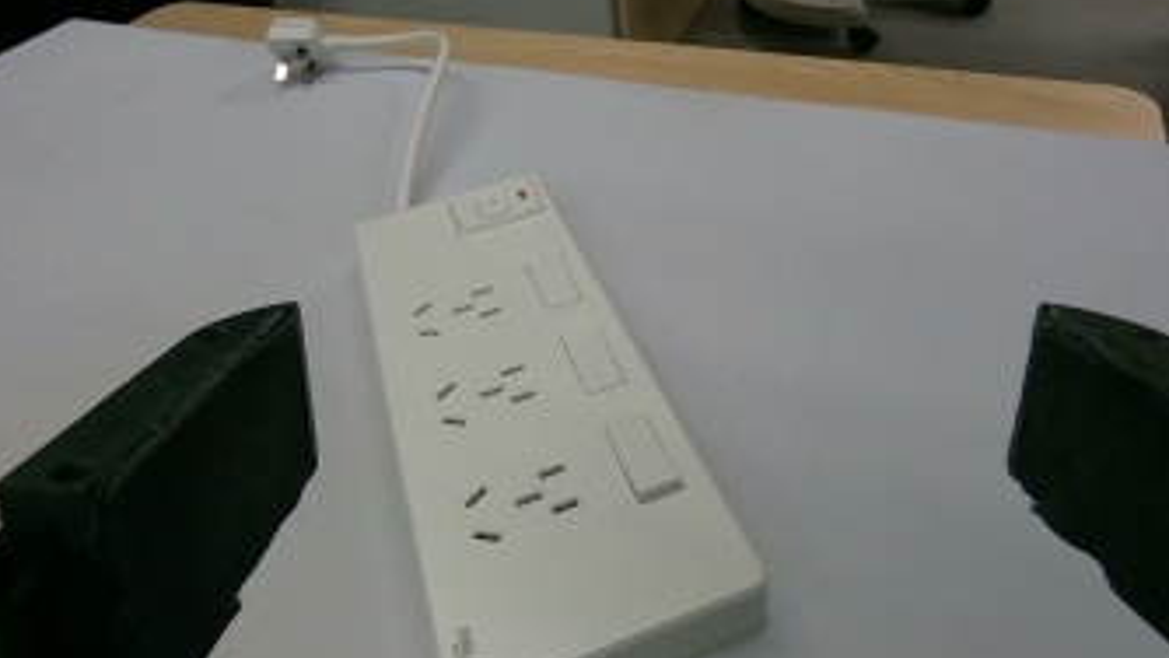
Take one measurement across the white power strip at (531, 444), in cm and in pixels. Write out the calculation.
True size ≈ 8.4 cm
Edge pixels: (402, 481), (669, 406)
Size in the image = √((669 - 402)² + (481 - 406)²) = 277 px
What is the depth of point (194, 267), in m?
0.361
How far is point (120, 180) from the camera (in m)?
0.432
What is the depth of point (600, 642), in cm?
18.7
